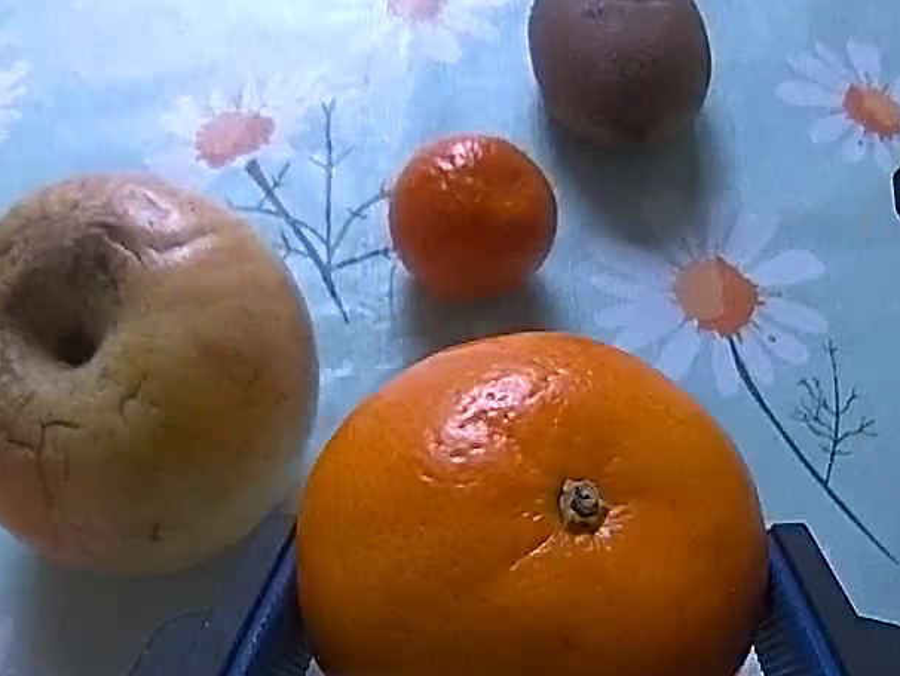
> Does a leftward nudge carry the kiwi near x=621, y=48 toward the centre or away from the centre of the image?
Toward the centre
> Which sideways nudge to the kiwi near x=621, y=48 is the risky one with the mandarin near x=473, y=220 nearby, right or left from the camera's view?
Left
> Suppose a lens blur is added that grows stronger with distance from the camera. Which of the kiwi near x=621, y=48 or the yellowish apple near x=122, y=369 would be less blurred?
The yellowish apple
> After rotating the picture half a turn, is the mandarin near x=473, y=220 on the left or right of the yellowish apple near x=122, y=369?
Left
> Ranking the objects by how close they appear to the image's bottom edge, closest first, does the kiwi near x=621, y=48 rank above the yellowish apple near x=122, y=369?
No
